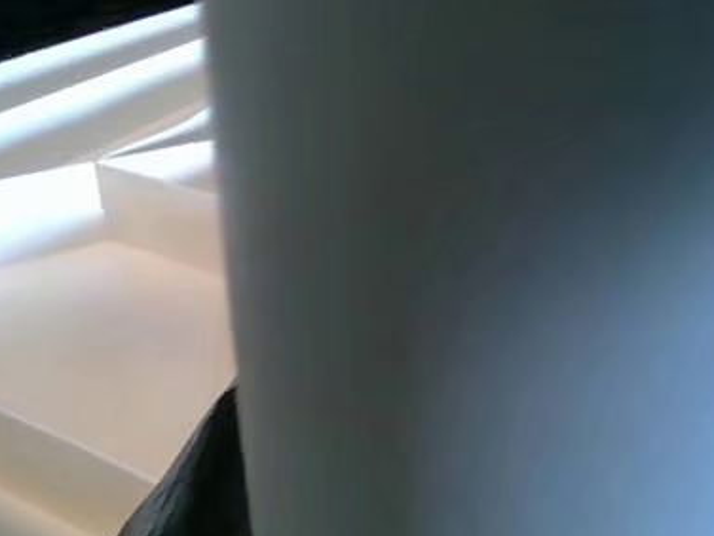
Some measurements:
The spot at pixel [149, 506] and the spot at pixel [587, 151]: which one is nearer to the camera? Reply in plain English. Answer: The spot at pixel [587, 151], it seems.
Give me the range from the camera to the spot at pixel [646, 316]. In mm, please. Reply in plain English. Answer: It's about 47 mm away.
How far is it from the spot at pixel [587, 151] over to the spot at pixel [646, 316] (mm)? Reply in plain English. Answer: The distance is about 12 mm.
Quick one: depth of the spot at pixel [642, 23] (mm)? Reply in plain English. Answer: Its depth is about 40 mm.
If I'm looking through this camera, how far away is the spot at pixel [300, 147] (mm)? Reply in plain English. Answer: 50 mm or so.
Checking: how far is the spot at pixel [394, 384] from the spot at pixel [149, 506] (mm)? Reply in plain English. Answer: About 37 mm, straight-line.
